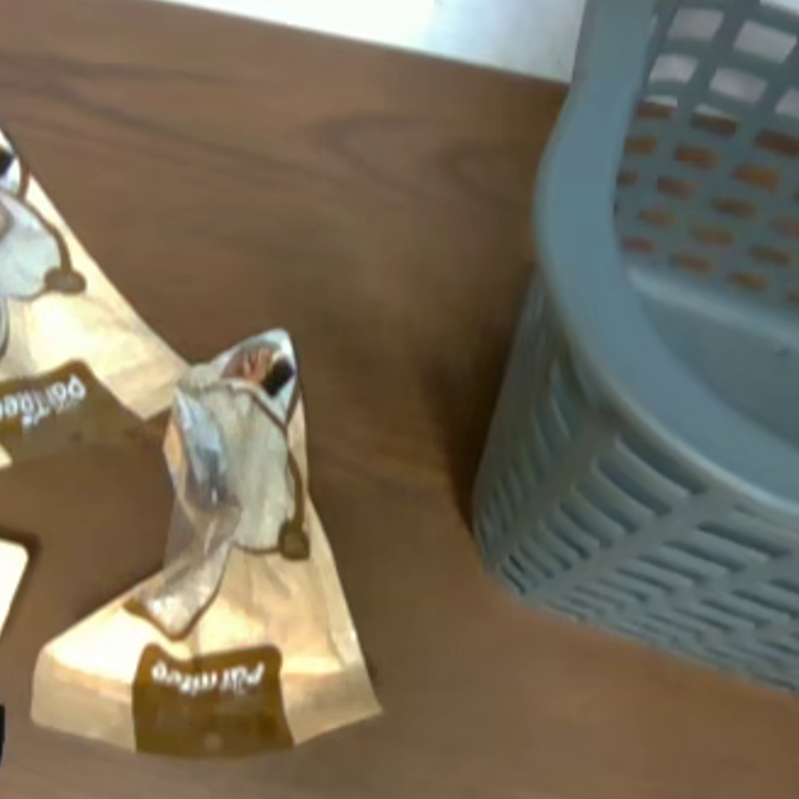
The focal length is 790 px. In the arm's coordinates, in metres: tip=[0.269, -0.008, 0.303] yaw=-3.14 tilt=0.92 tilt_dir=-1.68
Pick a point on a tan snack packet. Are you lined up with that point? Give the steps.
Tan snack packet: pixel (37, 371)
Going straight down, the gripper lands at: (267, 784)
Offset right in the image ≈ -0.139 m
Offset up in the image ≈ 0.203 m
Image right, in the arm's axes = (cos(yaw), sin(yaw)) = (cos(-3.14), sin(-3.14)) = (-1.000, -0.002)
Image up, in the arm's axes = (-sin(yaw), cos(yaw)) = (0.002, -1.000)
Move = offset right * image right + offset up * image up = -0.139 * (-1.000, -0.002) + 0.203 * (0.002, -1.000) = (0.139, -0.203) m
New position = tip + move = (0.269, -0.008) + (0.139, -0.203) = (0.408, -0.211) m
Distance to move = sqrt(0.139^2 + (-0.203)^2) = 0.246 m
Lined up (within 0.02 m)? 0.246 >= 0.02, so no
